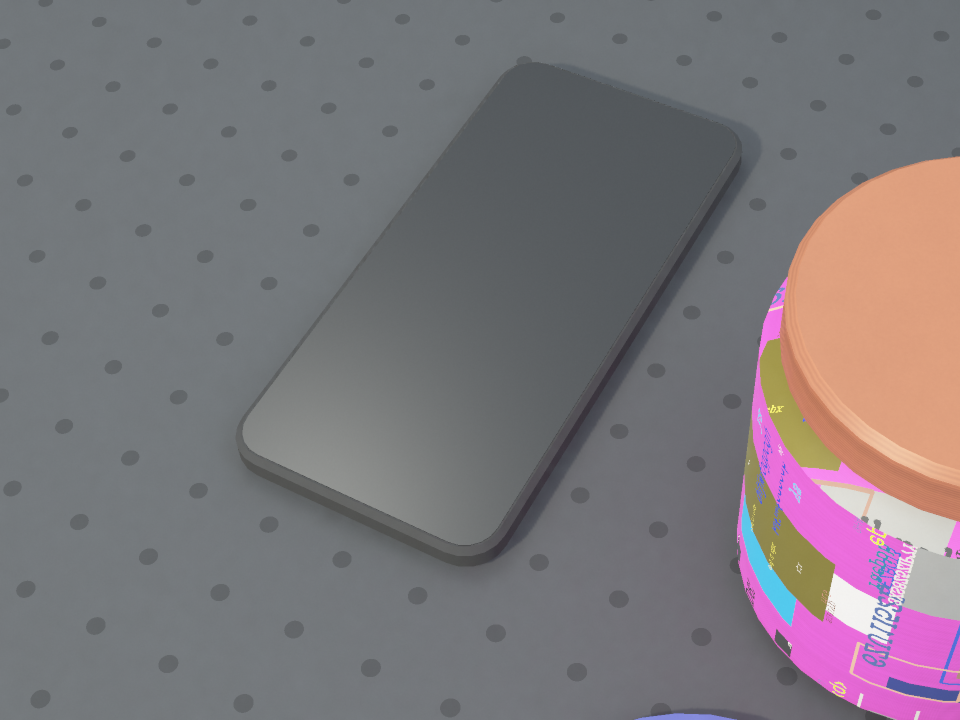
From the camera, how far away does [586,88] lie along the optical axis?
488 millimetres

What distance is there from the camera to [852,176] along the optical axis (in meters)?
0.473

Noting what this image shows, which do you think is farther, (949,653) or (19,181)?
(19,181)

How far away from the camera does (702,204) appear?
1.508 ft

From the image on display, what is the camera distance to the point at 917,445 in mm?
305

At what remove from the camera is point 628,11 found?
0.518m

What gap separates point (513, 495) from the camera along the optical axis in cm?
40.8

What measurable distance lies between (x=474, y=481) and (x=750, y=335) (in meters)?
0.086

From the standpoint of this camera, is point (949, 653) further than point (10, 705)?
No

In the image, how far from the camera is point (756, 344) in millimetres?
441

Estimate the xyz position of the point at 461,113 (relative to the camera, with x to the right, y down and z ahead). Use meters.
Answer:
(-0.005, -0.072, 0.496)

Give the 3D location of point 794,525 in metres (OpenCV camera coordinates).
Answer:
(0.063, 0.033, 0.343)

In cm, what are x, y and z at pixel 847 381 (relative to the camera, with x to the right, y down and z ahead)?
(6.8, 0.4, 31.5)

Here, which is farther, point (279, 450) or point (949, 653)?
point (279, 450)

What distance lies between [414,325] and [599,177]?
0.070 m

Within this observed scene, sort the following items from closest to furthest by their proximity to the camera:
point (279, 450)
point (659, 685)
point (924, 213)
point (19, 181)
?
point (924, 213), point (659, 685), point (279, 450), point (19, 181)

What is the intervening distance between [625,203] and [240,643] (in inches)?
6.20

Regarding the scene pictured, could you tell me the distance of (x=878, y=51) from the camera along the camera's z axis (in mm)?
502

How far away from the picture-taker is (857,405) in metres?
0.311

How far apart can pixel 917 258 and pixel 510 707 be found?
0.136 metres

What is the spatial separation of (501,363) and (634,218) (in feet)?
0.194

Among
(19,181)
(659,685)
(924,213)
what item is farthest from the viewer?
(19,181)
